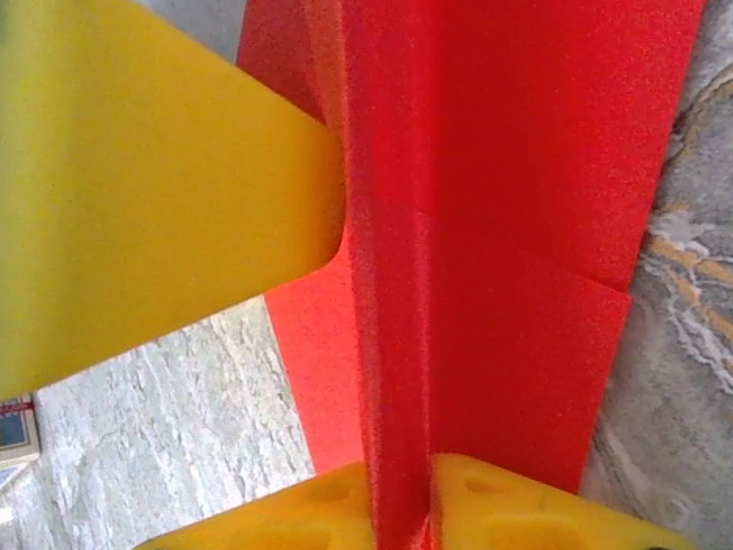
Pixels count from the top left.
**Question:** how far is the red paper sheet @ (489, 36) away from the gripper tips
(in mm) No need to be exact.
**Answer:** approximately 67 millimeters

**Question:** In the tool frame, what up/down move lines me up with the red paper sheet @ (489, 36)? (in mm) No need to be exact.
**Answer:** up by 63 millimeters

